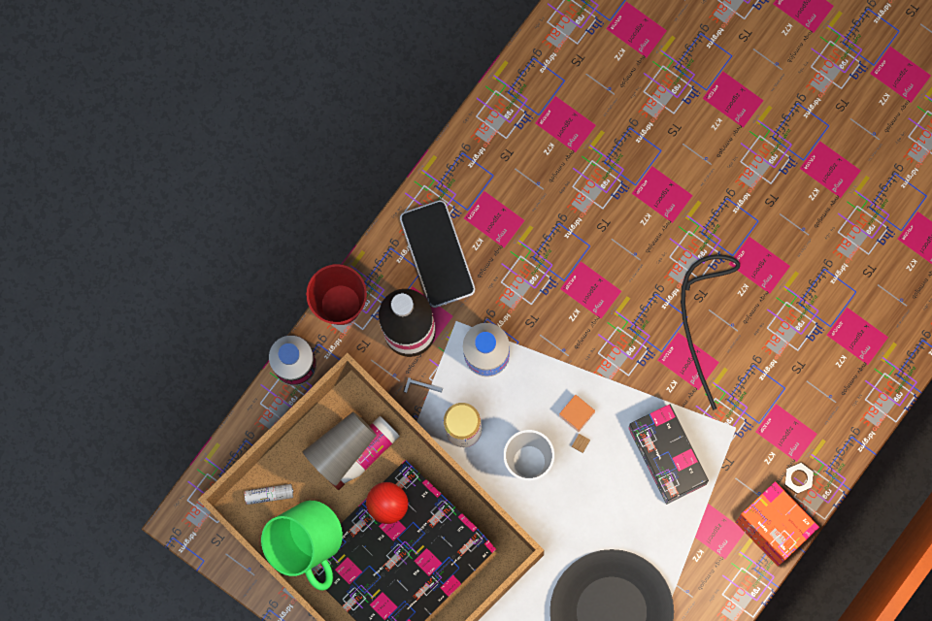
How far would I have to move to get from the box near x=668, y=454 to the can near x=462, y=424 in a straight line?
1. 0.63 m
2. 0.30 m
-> 2
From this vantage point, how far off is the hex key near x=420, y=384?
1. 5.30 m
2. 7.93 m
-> 1
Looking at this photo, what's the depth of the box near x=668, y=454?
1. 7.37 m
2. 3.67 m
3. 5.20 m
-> 3
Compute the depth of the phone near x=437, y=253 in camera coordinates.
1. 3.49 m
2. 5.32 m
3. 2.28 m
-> 2
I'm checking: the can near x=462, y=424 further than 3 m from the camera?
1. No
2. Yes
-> 2
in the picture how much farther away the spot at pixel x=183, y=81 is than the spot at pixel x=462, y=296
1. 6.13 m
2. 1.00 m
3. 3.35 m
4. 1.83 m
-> 2
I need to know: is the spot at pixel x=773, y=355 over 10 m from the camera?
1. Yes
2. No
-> 2
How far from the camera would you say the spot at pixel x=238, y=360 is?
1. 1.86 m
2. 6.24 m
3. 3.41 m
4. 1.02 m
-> 2
